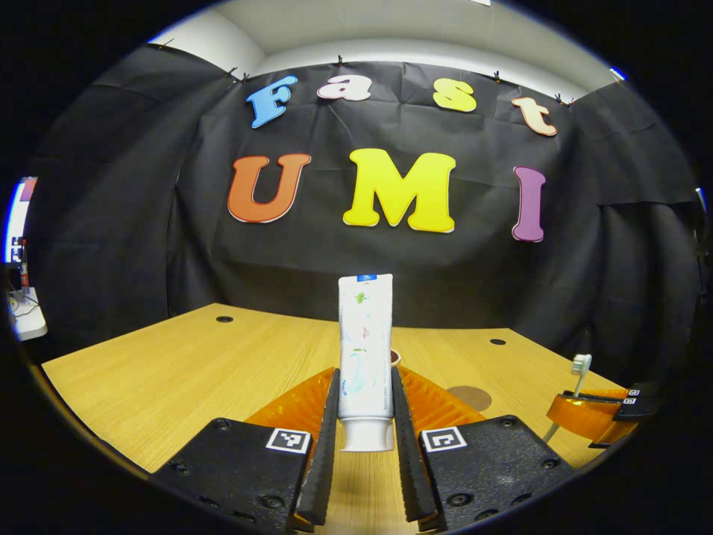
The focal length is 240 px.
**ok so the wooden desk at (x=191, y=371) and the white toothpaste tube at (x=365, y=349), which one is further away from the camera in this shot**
the wooden desk

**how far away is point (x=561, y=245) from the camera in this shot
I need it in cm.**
55.3 cm

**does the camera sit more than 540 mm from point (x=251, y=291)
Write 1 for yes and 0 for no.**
1

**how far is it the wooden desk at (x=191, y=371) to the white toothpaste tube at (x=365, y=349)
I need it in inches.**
16.2 in

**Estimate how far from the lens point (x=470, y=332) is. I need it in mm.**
638 mm

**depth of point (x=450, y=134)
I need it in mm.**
603 mm

